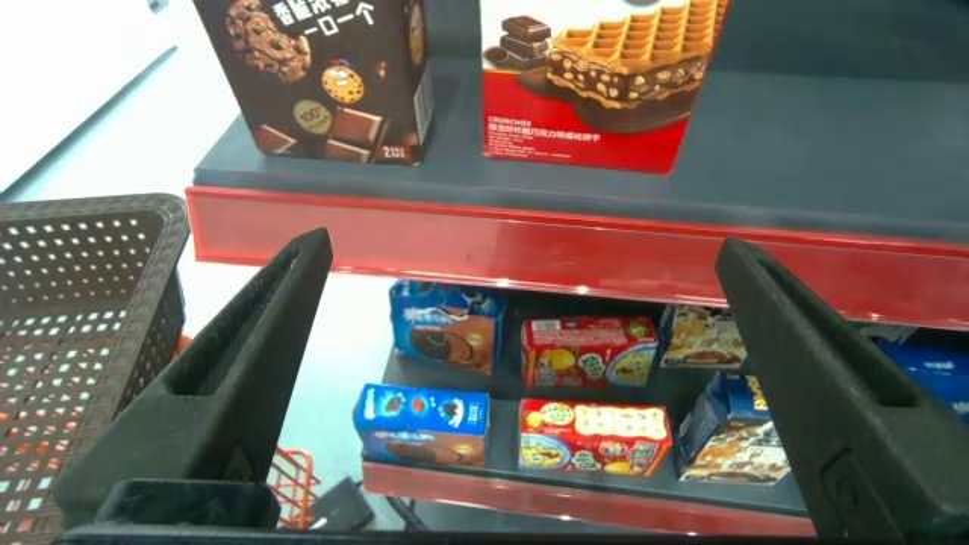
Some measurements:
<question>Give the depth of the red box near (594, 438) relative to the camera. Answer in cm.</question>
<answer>47.7 cm</answer>
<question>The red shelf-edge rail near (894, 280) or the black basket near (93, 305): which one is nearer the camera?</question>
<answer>the red shelf-edge rail</answer>
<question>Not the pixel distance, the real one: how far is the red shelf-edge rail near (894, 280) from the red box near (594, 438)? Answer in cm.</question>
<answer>30.8 cm</answer>
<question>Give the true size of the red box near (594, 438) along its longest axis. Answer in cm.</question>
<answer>14.2 cm</answer>
